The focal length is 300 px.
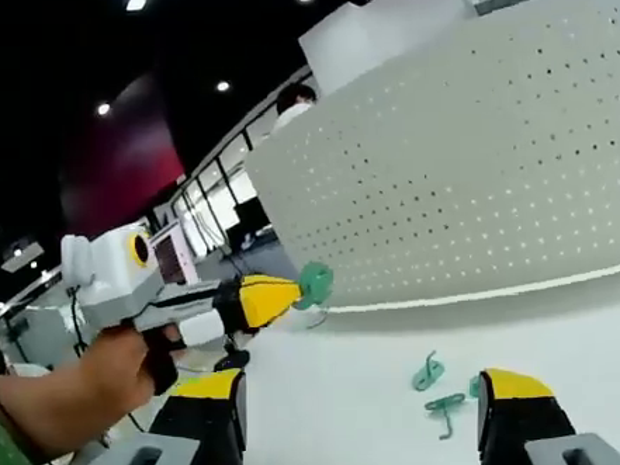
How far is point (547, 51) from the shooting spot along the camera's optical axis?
0.205 m

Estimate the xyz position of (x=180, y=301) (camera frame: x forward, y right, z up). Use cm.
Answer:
(22.9, -11.1, -5.6)

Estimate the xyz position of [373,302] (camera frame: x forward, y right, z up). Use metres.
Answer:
(0.537, 0.116, -0.132)

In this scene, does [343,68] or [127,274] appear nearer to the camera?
[127,274]

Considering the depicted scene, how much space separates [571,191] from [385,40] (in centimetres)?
279.3

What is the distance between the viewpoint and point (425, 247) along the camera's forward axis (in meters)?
0.422

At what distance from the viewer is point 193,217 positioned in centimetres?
594.8

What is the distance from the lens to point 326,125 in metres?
0.440

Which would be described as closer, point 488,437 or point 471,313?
point 488,437

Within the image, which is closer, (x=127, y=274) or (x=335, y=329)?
(x=127, y=274)

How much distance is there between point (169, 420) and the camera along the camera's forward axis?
71 mm

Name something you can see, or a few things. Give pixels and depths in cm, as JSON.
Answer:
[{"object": "hook", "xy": [314, 283], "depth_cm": 23.4}]

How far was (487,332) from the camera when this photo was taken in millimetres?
317

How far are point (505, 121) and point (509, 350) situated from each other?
27.4cm

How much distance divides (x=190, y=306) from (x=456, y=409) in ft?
0.880

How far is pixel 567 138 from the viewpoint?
0.764 feet

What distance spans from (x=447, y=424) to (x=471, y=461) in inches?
2.12

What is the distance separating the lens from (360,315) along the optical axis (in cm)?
55.1
